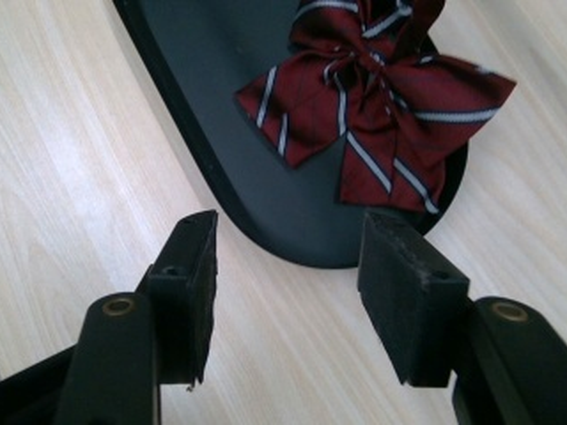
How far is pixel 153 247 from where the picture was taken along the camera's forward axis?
0.245 meters

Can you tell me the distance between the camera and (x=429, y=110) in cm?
20.5

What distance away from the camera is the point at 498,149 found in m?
0.262

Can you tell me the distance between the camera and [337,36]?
0.225m

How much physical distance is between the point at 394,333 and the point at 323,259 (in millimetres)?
164

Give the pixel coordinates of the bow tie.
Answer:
(372,98)

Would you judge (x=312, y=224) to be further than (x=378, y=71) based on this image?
Yes

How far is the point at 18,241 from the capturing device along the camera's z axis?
24.1cm

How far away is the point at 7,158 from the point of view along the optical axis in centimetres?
24.6

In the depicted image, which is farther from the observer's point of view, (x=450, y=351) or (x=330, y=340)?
(x=330, y=340)

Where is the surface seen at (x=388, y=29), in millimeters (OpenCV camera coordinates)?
(54, -95, 203)

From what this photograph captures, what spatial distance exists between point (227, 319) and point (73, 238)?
0.115 m

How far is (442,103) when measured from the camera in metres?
0.201

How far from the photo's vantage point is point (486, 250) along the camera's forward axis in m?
0.256

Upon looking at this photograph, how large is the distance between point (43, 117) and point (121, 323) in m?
0.248

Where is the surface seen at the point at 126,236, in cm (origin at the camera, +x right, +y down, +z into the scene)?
(-10.3, 1.6, 24.5)

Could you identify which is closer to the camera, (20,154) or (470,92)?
(470,92)

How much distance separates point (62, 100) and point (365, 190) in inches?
8.38
